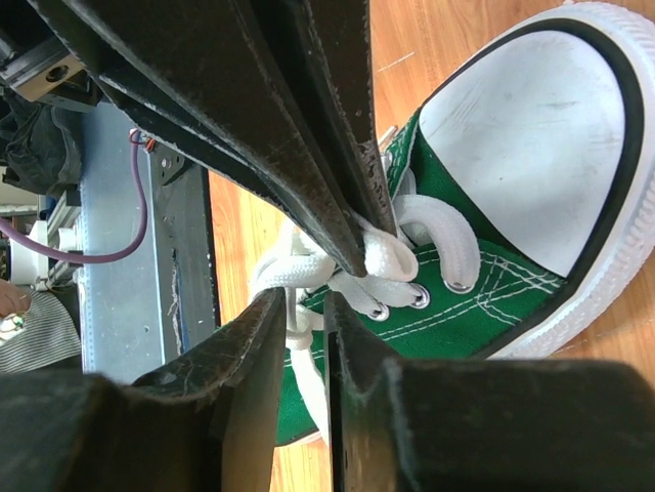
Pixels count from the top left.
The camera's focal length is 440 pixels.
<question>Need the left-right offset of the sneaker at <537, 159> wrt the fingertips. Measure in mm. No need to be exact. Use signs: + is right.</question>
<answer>+63</answer>
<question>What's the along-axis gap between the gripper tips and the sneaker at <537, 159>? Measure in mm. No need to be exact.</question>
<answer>9</answer>
